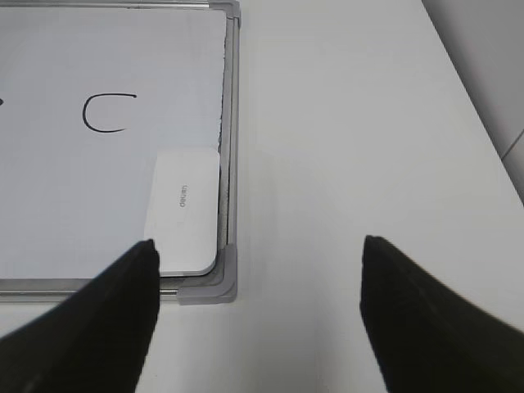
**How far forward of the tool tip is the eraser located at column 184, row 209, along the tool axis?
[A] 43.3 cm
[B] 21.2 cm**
[B] 21.2 cm

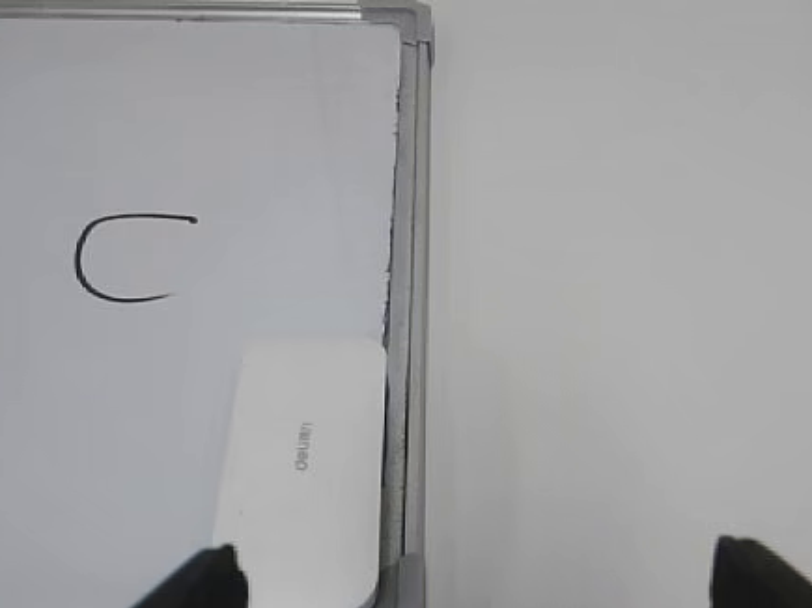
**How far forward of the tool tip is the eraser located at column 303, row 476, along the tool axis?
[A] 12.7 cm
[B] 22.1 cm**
[B] 22.1 cm

